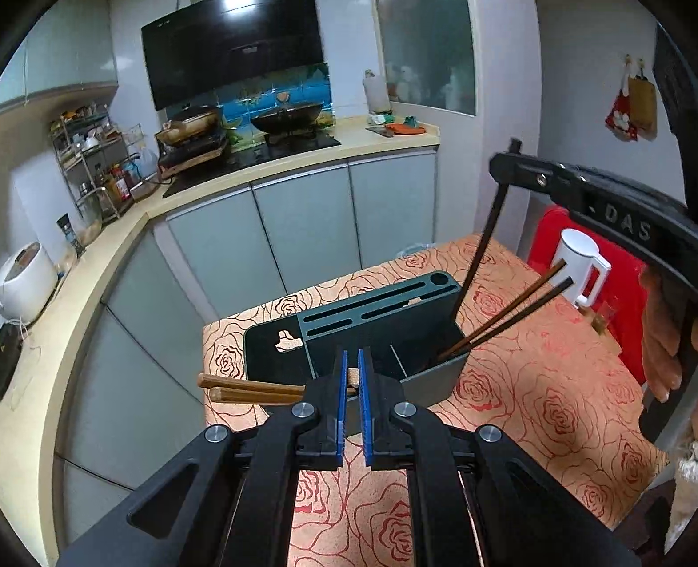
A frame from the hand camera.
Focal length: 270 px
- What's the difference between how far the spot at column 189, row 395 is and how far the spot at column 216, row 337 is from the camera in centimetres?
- about 38.2 cm
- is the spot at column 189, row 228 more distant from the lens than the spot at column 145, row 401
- yes
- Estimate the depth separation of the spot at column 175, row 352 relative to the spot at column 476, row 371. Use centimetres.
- about 49.6 cm
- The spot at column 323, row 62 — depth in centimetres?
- about 108.3 cm
